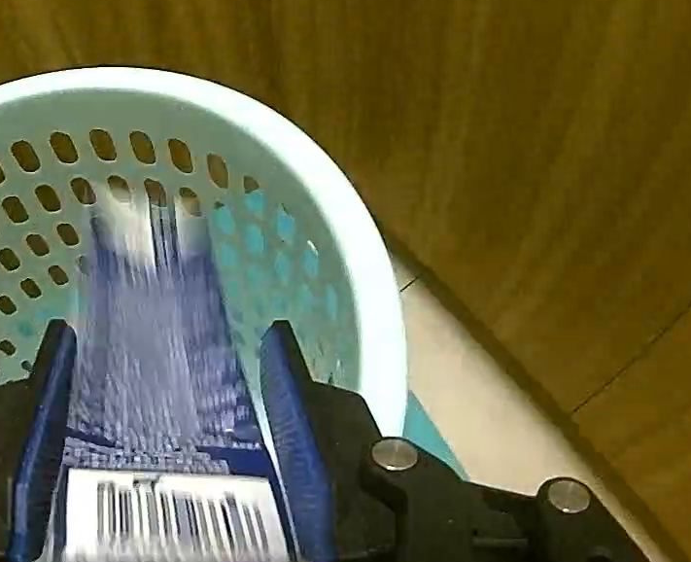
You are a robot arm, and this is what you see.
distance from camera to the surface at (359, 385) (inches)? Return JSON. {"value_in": 6.8}
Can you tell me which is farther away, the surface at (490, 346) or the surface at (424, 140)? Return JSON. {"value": "surface at (490, 346)"}
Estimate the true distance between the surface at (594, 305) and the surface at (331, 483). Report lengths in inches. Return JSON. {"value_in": 22.3}
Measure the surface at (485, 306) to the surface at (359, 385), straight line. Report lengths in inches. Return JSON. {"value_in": 24.7}
